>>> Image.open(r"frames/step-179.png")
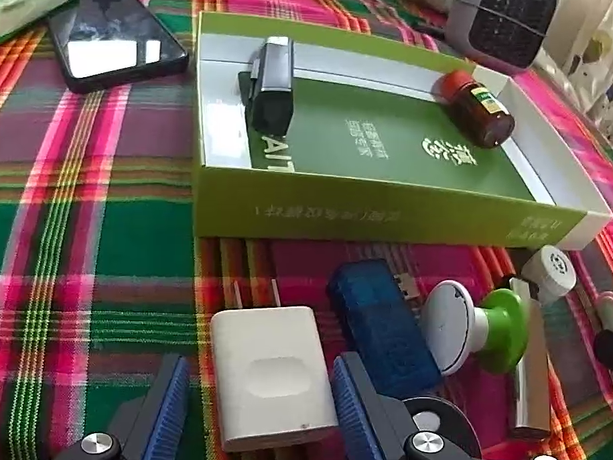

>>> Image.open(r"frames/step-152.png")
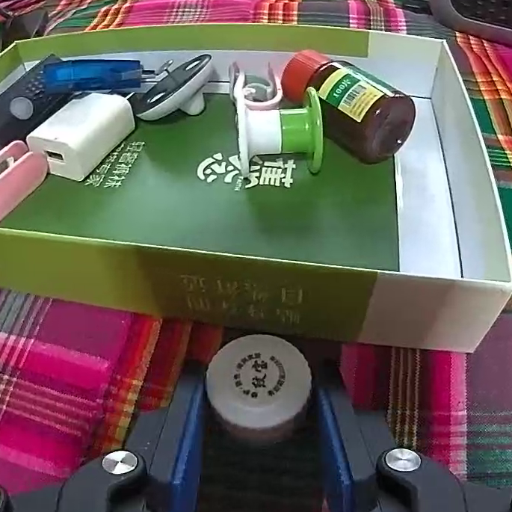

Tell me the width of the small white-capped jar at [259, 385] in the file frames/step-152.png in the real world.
0.026 meters.

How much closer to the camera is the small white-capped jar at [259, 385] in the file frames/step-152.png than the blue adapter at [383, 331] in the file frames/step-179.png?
0.022 meters.

